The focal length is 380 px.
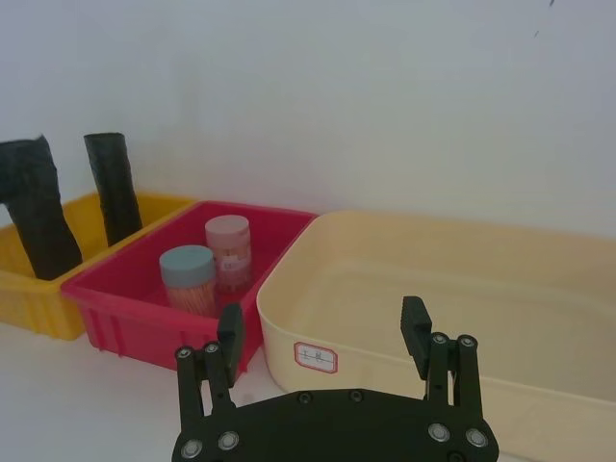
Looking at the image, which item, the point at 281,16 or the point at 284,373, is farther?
the point at 281,16

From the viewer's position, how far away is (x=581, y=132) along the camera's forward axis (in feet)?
1.243

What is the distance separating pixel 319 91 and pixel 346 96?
35 mm

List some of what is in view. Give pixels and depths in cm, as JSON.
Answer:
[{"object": "garbage bag", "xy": [36, 211], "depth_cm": 37.3}]

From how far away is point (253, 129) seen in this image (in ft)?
1.624

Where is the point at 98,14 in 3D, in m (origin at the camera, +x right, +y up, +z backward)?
(-0.285, 0.292, -0.505)

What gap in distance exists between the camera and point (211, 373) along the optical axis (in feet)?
0.455

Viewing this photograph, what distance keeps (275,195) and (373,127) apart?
160mm

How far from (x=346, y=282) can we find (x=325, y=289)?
0.029m

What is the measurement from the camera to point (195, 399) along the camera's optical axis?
12.8cm

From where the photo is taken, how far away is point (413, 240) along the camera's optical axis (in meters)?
0.456

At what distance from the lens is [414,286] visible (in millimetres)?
445

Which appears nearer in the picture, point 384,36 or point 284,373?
point 284,373

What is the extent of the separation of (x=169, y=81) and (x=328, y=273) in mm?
334

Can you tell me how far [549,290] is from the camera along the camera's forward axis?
422 millimetres

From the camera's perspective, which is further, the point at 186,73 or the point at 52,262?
the point at 186,73

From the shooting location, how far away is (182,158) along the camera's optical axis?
1.791ft

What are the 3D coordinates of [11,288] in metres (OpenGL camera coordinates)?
(-0.275, -0.053, -0.345)
